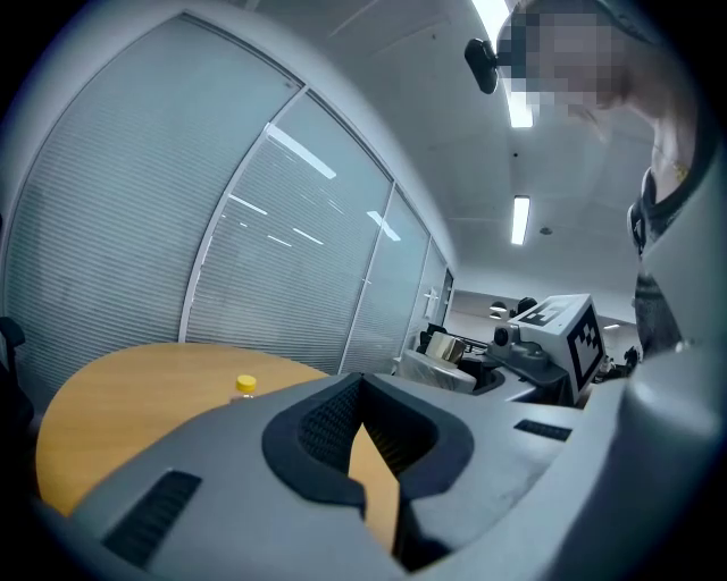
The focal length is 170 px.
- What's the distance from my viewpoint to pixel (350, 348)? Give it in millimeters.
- 1426mm.
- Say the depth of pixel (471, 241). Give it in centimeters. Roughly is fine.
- 358cm.
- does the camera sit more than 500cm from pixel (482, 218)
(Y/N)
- N.
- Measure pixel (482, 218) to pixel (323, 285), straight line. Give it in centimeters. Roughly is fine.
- 336cm.
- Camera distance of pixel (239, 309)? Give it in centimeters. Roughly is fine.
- 76cm.
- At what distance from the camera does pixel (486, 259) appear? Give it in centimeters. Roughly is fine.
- 350cm.
